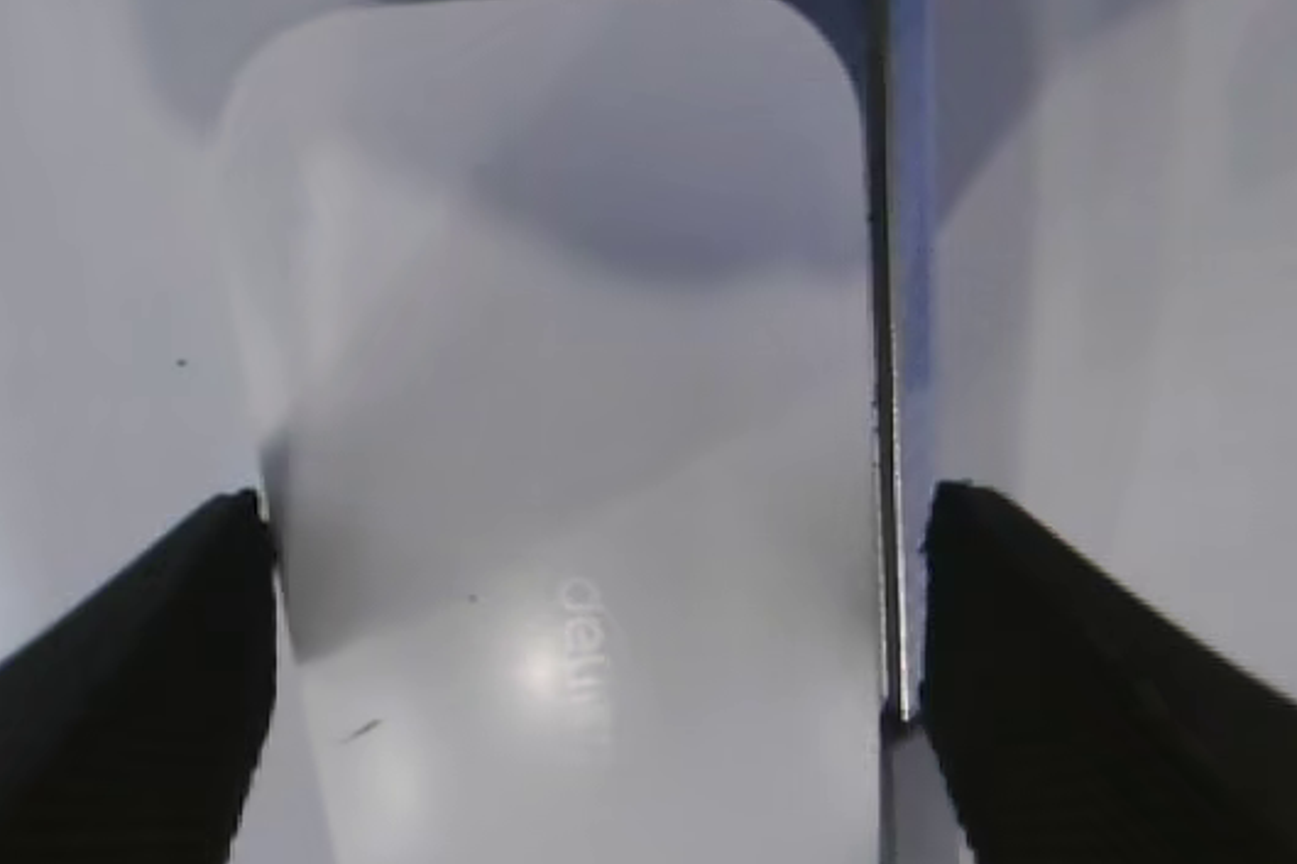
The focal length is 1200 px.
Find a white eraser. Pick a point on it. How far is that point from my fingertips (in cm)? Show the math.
Where the fingertips would meet: at (596, 564), depth: about 12.1 cm
White eraser: at (566, 432), depth: about 12.3 cm
Forward = object depth - fingertip depth = 12.3 - 12.1 = 0.2 cm
Right of the fingertips: about -0.3 cm
Down from the fingertips: about -1.3 cm
Distance = sqrt(forward^2 + right^2 + down^2) = sqrt(0.2^2 + (-0.3)^2 + (-1.3)^2) = 1.3 cm
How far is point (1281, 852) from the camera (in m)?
0.064
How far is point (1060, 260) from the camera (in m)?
0.158
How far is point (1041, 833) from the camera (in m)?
0.095
